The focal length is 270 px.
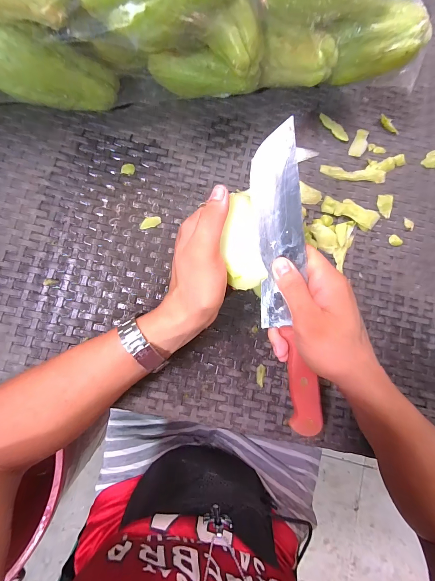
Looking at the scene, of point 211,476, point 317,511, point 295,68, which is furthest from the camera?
point 317,511

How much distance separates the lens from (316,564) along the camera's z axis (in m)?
0.859

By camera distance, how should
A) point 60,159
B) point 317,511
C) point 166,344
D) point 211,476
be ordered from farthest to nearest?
point 317,511 > point 211,476 > point 60,159 > point 166,344

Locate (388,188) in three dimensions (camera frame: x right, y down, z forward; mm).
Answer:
(232, -138, 366)

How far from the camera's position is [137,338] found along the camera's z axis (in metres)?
0.241

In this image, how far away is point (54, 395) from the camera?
0.774 ft

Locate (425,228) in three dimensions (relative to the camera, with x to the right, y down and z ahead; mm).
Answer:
(279, -83, 362)

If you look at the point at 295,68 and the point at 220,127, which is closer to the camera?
the point at 295,68

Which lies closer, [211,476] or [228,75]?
[228,75]

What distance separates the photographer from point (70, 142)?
1.122 ft

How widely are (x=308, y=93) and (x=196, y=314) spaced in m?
0.362

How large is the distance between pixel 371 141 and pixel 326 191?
0.328 feet

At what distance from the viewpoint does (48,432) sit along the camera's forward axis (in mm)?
233

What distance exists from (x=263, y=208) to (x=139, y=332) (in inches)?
6.36

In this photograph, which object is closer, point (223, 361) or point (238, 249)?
point (238, 249)

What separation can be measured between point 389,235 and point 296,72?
227 mm

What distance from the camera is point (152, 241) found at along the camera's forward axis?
33.5 cm

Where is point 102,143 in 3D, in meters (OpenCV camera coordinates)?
(-0.149, -0.191, 0.349)

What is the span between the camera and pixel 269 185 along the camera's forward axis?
0.811 feet

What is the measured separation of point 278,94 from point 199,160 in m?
0.150

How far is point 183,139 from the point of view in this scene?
0.359 metres

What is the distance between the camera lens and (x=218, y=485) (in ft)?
1.245

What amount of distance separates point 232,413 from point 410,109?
484 millimetres
